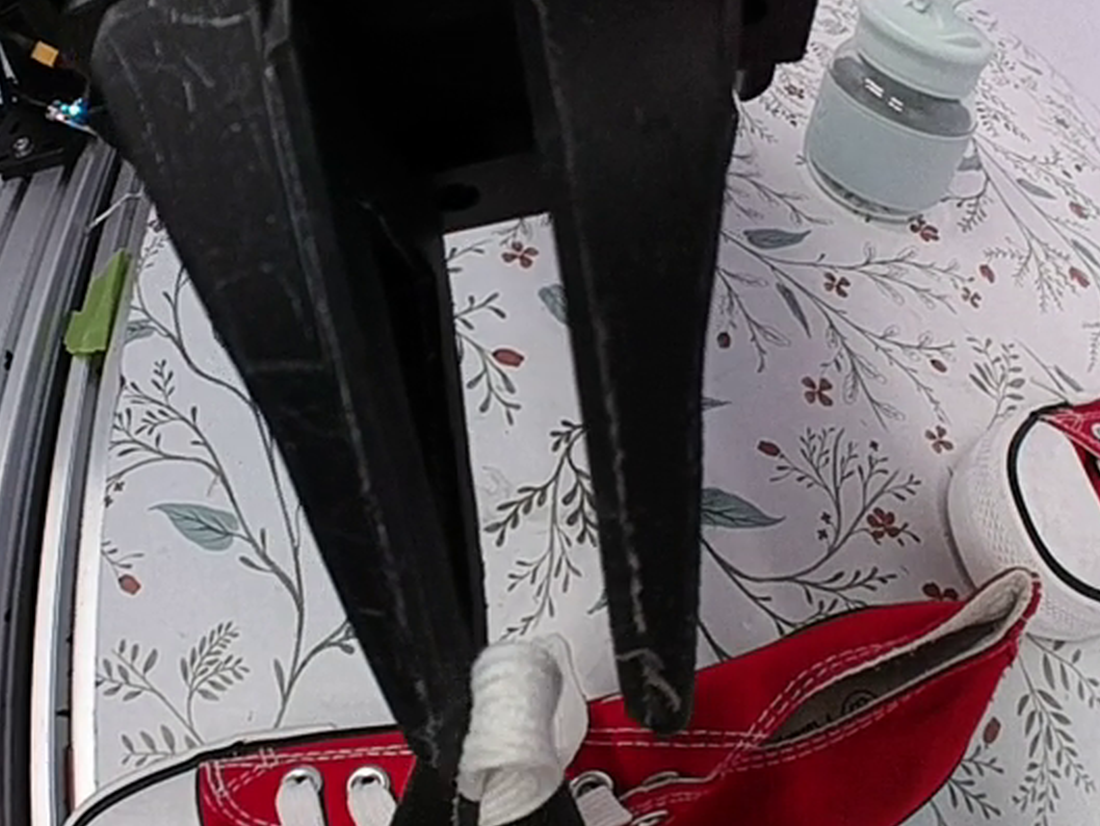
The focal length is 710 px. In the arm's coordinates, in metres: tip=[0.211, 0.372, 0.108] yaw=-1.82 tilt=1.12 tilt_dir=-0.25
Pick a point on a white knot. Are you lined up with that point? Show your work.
White knot: at (504, 781)
Where the gripper would land if lowered vertically: (489, 778)
Offset right in the image ≈ 0.002 m
Offset up in the image ≈ -0.011 m
Image right, in the arm's axes = (cos(yaw), sin(yaw)) = (cos(-1.82), sin(-1.82)) = (-0.247, -0.969)
Image up, in the arm's axes = (-sin(yaw), cos(yaw)) = (0.969, -0.247)
Move = offset right × image right + offset up × image up = 0.002 × (-0.247, -0.969) + (-0.011) × (0.969, -0.247) = (-0.011, 0.001) m
Target = tip + move = (0.211, 0.372) + (-0.011, 0.001) = (0.200, 0.373) m
Distance to move = √((-0.011)² + 0.001²) = 0.011 m
Lined up (within 0.02 m)? 0.011 < 0.02, so yes
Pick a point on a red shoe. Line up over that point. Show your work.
Red shoe: at (822, 737)
Where the gripper would land if lowered vertically: (489, 778)
Offset right in the image ≈ 0.077 m
Offset up in the image ≈ -0.002 m
Image right, in the arm's axes = (cos(yaw), sin(yaw)) = (cos(-1.82), sin(-1.82)) = (-0.247, -0.969)
Image up, in the arm's axes = (-sin(yaw), cos(yaw)) = (0.969, -0.247)
Move = offset right × image right + offset up × image up = 0.077 × (-0.247, -0.969) + (-0.002) × (0.969, -0.247) = (-0.021, -0.074) m
Target = tip + move = (0.211, 0.372) + (-0.021, -0.074) = (0.190, 0.298) m
Distance to move = √((-0.021)² + (-0.074)²) = 0.077 m
Already lined up (within 0.02 m)? 0.077 ≥ 0.02, so no
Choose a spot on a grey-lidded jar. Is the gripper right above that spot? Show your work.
Grey-lidded jar: at (893, 119)
Where the gripper would land if lowered vertically: (489, 778)
Offset right in the image ≈ 0.185 m
Offset up in the image ≈ 0.227 m
Image right, in the arm's axes = (cos(yaw), sin(yaw)) = (cos(-1.82), sin(-1.82)) = (-0.247, -0.969)
Image up, in the arm's axes = (-sin(yaw), cos(yaw)) = (0.969, -0.247)
Move = offset right × image right + offset up × image up = 0.185 × (-0.247, -0.969) + 0.227 × (0.969, -0.247) = (0.174, -0.235) m
Target = tip + move = (0.211, 0.372) + (0.174, -0.235) = (0.385, 0.137) m
Distance to move = √(0.174² + (-0.235)²) = 0.292 m
Lined up (within 0.02 m)? 0.292 ≥ 0.02, so no
